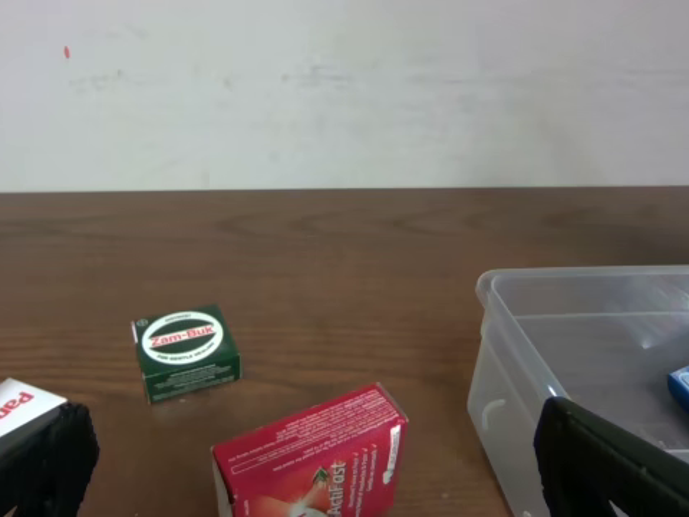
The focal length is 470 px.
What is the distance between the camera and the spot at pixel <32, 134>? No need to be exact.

Approx. 53 cm

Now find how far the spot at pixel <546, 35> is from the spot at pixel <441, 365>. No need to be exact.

Approx. 44 cm

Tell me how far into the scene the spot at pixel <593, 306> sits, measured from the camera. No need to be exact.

Approx. 30 cm

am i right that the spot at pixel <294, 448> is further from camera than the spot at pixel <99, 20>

No

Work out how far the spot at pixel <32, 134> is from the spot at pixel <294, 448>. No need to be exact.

Approx. 54 cm

